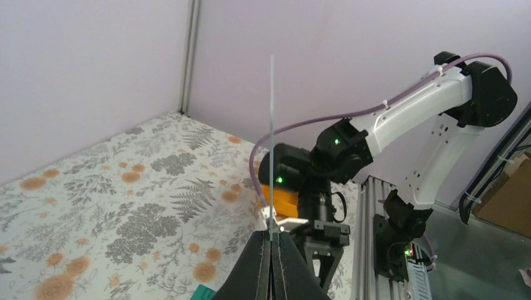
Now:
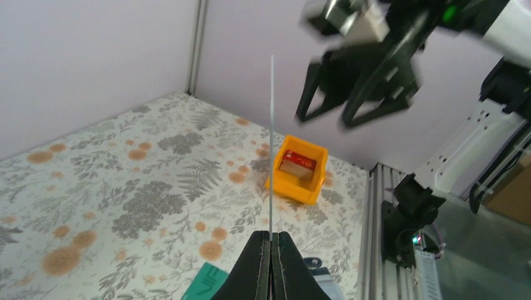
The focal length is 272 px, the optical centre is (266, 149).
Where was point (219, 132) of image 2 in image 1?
[212, 151]
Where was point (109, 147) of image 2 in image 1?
[102, 171]
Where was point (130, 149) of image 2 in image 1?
[124, 172]
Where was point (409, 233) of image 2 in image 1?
[399, 246]
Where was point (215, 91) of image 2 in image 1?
[207, 110]
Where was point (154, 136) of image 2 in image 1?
[147, 157]
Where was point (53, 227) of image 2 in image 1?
[46, 255]
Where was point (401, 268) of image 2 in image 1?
[394, 282]
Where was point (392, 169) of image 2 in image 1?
[383, 181]
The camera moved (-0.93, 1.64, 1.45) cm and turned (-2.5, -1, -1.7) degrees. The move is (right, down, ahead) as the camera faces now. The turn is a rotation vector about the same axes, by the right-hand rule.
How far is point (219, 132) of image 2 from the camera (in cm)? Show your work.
Same point in image 1: (212, 151)
Lens distortion: small
Without the rotation = (212, 151) rotated by (2.5, 1, 1.7) degrees = (217, 138)
Shift in y = 138 - 132 = 6 px, too small to triangulate
Estimated depth ~ 81.2 cm
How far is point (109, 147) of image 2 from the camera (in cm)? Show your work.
Same point in image 1: (102, 171)
Lens distortion: small
Without the rotation = (102, 171) rotated by (2.5, 1, 1.7) degrees = (108, 154)
Shift in y = 154 - 147 = 7 px, too small to triangulate
Estimated depth ~ 62.7 cm
